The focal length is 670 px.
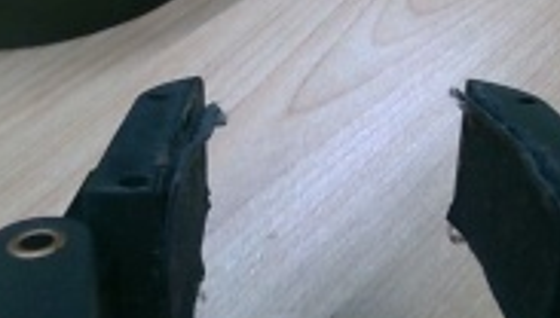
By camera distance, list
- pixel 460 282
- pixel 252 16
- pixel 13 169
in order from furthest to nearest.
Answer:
pixel 252 16 > pixel 13 169 > pixel 460 282

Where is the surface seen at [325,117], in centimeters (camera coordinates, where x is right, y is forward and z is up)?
(1.1, 16.3, 1.0)

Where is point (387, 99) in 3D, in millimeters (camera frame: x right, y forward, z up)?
(27, 165, 15)

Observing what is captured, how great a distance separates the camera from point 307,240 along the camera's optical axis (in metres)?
0.15

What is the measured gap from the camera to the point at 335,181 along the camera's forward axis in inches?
6.04

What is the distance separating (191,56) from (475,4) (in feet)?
0.26

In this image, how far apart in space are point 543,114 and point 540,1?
0.335 ft

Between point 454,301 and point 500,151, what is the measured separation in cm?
5.7

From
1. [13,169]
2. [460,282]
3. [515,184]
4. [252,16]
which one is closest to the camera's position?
[515,184]

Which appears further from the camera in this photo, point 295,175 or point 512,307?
point 295,175

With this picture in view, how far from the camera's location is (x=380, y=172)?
6.05 inches

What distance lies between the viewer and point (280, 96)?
0.17 metres

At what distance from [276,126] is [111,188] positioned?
9.2 centimetres

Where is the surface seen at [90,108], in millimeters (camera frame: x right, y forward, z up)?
(-49, 172, 13)

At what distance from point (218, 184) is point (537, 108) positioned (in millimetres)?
82

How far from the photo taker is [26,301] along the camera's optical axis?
62mm

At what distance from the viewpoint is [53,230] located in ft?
0.23

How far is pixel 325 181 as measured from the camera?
154 mm

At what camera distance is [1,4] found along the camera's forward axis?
0.560 feet

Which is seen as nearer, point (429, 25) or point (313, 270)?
point (313, 270)

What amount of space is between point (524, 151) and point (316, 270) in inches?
2.72

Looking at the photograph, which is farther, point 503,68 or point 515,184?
point 503,68

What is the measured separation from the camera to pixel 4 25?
17.7 cm
